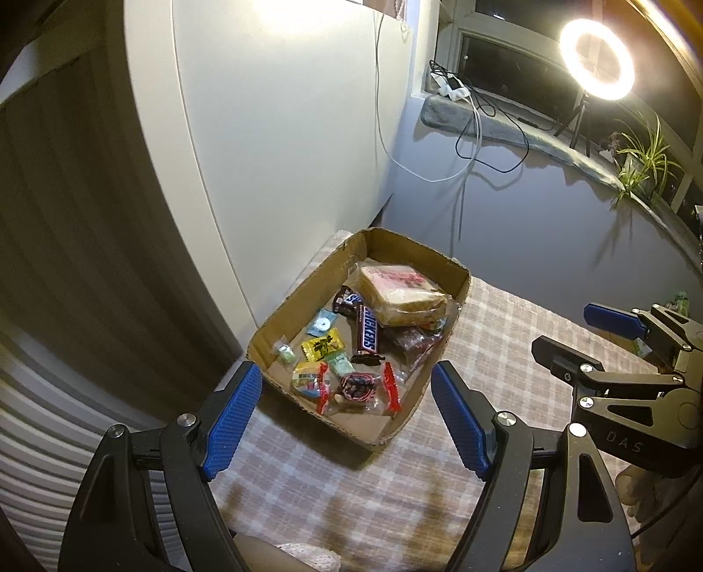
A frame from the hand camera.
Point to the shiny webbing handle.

not in frame

Depth estimate for the yellow candy located at 323,344, please. Round it. Spell it out.

thirty-one centimetres

Estimate depth: the point at 440,508. Round it. Spell it out.

twenty centimetres

If I'm looking through this camera, how far away is the point at 288,336? Round it. Spell it out.

thirty-two centimetres

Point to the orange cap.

not in this picture

Which is nearer to us in this shot, the point at 513,241 or the white cabinet located at 286,132?

the white cabinet located at 286,132

Along the viewing direction, how far away is the wrapped sandwich? Round it. Spell it out.

twenty-nine centimetres

